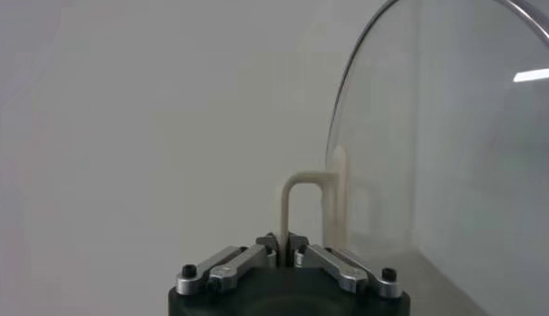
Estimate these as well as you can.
[request] So how far away from us is the surface at [5, 47] in this picture (meters)? Reply in plain English.
[reply] 0.571 metres.
[request] Quick one: depth of the surface at [117, 203] (meters)? Reply in plain English.
[reply] Its depth is about 0.577 metres.
[request] What's the distance from my viewpoint to the surface at [102, 271] (meters)? Reply in plain English.
[reply] Depth: 0.584 metres.
[request] is the surface at [218, 136] closer than 0.9 metres to the camera
Write 1 for yes and 0 for no.
[reply] 1
[request] what is distance of the surface at [126, 91] to the camera
In meters, please. Reply in plain English.
[reply] Roughly 0.571 metres.
[request] Distance of the surface at [222, 213] from camera < 0.2 metres? Write 1 for yes and 0 for no.
[reply] 0
[request] Guess how far the surface at [226, 200] is from the lens. In meters, please. Reply in plain English.
[reply] Close to 0.567 metres.
